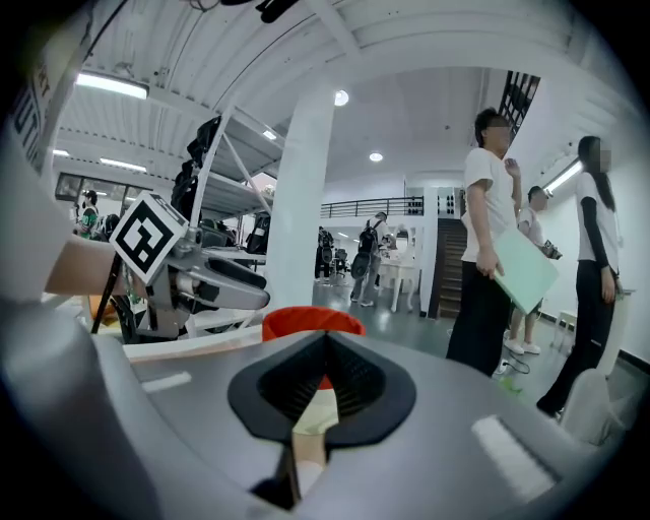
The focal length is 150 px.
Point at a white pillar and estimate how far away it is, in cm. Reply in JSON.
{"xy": [305, 223], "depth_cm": 95.1}
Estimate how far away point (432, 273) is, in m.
2.058
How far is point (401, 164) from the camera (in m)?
5.468
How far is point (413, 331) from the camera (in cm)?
163.8
